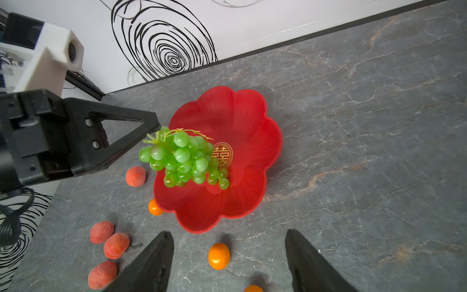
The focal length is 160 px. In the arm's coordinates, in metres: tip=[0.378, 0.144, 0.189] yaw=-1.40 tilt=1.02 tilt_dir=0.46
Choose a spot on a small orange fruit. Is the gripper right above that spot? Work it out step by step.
Small orange fruit: pixel (219, 252)
Where the gripper would land: (278, 238)
Gap right in the image: about -0.081 m
Gap up in the image: about -0.017 m
Image right, in the arm's axes = (cos(yaw), sin(yaw)) = (cos(-1.40), sin(-1.40)) = (0.170, -0.985)
Image up, in the arm's axes = (-sin(yaw), cos(yaw)) = (0.985, 0.170)
Move = gap right * image right + gap up * image up = -0.081 * (0.170, -0.985) + (-0.017) * (0.985, 0.170) = (-0.031, 0.077) m
Target = tip + move = (0.378, 0.144) + (-0.031, 0.077) = (0.347, 0.221) m
Length of the move = sqrt((-0.031)^2 + 0.077^2) = 0.083 m
Lined up (within 0.02 m)? 0.083 >= 0.02, so no
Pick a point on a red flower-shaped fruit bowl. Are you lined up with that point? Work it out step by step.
Red flower-shaped fruit bowl: pixel (227, 114)
Where the gripper would land: (278, 238)
Gap right in the image: about -0.068 m
Gap up in the image: about 0.216 m
Image right, in the arm's axes = (cos(yaw), sin(yaw)) = (cos(-1.40), sin(-1.40)) = (0.170, -0.985)
Image up, in the arm's axes = (-sin(yaw), cos(yaw)) = (0.985, 0.170)
Move = gap right * image right + gap up * image up = -0.068 * (0.170, -0.985) + 0.216 * (0.985, 0.170) = (0.201, 0.104) m
Target = tip + move = (0.378, 0.144) + (0.201, 0.104) = (0.579, 0.248) m
Length of the move = sqrt(0.201^2 + 0.104^2) = 0.226 m
Lined up (within 0.02 m)? 0.226 >= 0.02, so no
